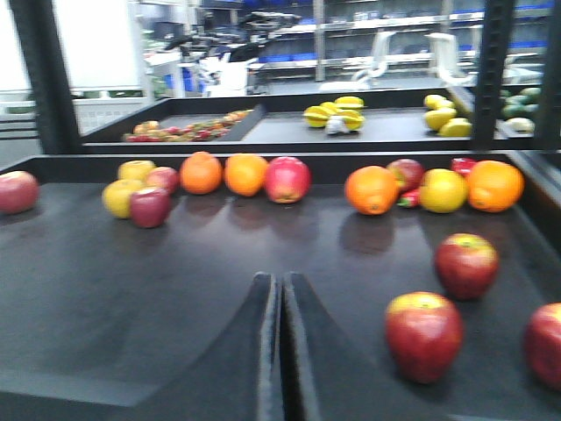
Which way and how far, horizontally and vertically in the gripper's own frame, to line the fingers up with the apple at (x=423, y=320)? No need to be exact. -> It's 14 centimeters to the right and 19 centimeters down.
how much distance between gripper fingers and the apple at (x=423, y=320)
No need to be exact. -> Estimated at 34 centimeters.
